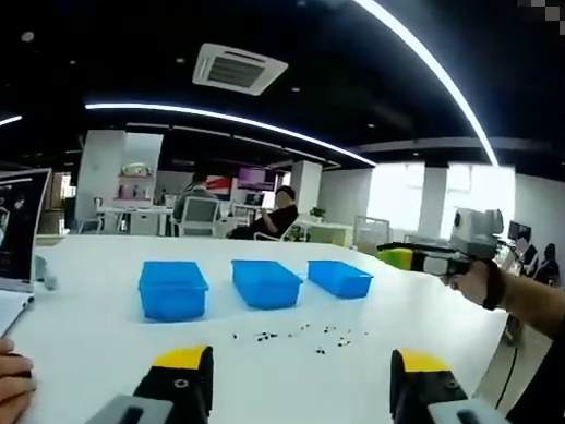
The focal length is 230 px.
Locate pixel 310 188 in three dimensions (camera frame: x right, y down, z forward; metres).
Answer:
(0.617, -0.541, 5.114)

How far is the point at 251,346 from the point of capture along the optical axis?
0.277 meters

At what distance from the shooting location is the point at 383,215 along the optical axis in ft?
15.263

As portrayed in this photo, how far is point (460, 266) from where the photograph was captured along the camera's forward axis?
0.746 feet

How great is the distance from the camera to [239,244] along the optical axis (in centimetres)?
105.2

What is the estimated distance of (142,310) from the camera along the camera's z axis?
1.037 ft

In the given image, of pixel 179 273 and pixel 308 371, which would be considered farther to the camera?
pixel 179 273

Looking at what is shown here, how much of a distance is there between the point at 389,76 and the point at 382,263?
7.164 feet

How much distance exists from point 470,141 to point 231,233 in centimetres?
390.4

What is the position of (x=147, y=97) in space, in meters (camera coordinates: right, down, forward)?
(-2.097, -1.869, 2.827)

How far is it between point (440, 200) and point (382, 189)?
4.344ft

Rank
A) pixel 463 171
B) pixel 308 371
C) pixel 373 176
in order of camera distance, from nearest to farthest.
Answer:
pixel 308 371 → pixel 463 171 → pixel 373 176

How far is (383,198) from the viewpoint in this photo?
468.6 centimetres

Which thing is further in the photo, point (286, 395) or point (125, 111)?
point (125, 111)

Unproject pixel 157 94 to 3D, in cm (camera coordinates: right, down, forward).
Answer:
(-188.6, -185.3, 278.7)

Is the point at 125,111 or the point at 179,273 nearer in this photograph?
the point at 179,273

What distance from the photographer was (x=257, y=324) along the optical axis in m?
0.344

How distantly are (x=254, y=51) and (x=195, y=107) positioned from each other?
6.065 ft

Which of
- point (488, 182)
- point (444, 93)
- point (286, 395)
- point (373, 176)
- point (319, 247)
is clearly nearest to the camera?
point (286, 395)

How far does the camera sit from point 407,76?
1.935m

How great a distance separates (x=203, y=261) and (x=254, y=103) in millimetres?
3115

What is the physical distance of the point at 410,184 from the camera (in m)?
4.262

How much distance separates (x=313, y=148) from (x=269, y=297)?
15.323 feet
